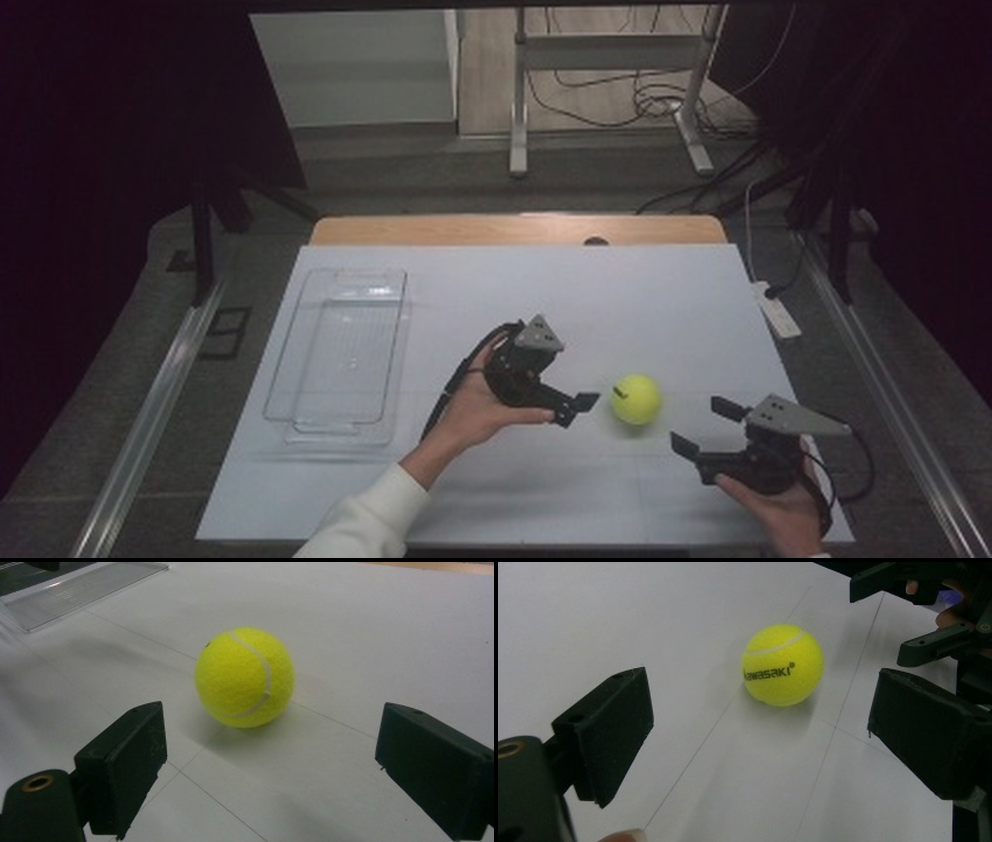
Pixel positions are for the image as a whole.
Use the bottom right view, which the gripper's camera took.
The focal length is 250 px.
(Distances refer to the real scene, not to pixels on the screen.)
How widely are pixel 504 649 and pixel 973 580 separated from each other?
39.2 cm

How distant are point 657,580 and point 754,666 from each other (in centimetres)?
19.5

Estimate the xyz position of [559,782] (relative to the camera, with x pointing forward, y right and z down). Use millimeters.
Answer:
(62, -46, 20)

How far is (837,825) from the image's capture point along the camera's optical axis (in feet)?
0.60

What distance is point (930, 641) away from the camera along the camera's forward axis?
16.7cm

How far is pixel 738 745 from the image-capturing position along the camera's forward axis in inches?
8.07

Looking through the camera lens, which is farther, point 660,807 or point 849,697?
point 849,697

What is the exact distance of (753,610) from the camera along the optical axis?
297mm

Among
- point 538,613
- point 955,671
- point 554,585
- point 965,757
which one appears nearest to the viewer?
point 965,757

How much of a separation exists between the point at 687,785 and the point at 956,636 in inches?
8.26

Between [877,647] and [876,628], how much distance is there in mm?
34

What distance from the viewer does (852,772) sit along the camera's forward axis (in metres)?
0.21

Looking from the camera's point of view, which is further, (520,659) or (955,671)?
(955,671)

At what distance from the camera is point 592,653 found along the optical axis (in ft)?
0.75

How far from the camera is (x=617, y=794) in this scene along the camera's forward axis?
0.17 metres

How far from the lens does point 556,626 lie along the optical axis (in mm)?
236

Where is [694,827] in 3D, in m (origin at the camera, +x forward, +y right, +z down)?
(0.168, -0.034, 0.084)
